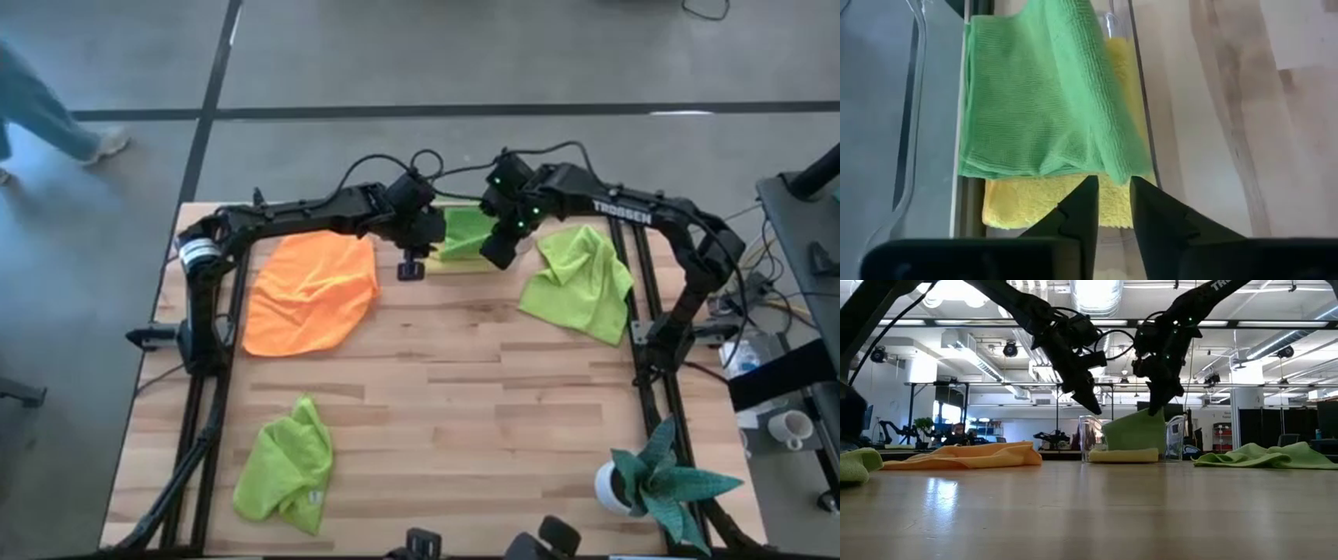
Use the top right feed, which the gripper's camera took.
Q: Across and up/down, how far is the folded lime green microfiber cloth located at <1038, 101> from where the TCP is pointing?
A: Move 0.056 m left and 0.014 m up.
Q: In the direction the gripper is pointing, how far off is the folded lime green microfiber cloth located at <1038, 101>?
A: 0.123 m ahead.
